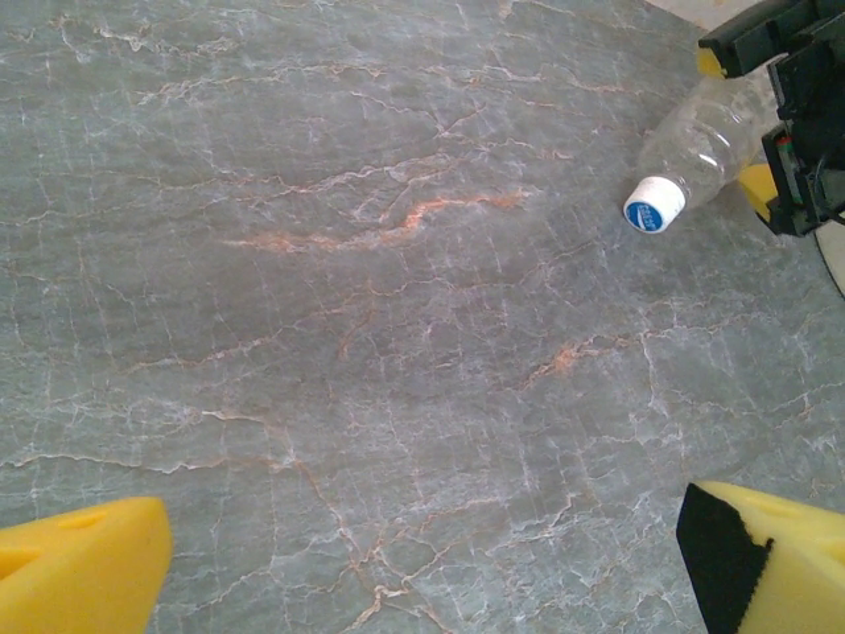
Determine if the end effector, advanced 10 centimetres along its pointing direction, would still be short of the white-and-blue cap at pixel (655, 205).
yes
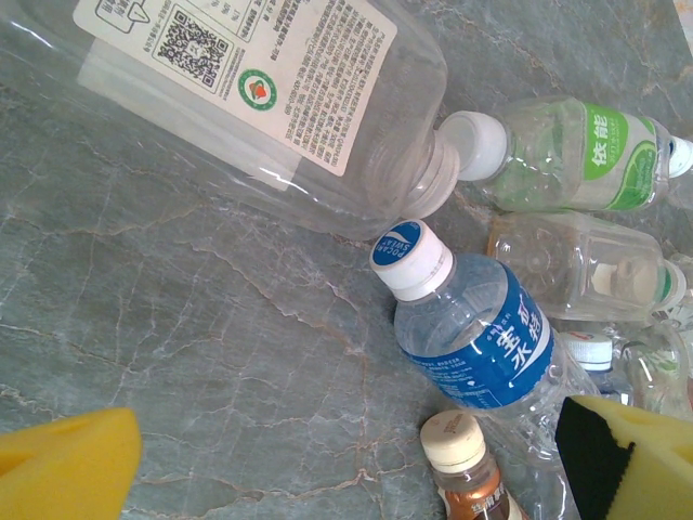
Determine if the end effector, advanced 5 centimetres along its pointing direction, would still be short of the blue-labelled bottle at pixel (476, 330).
yes
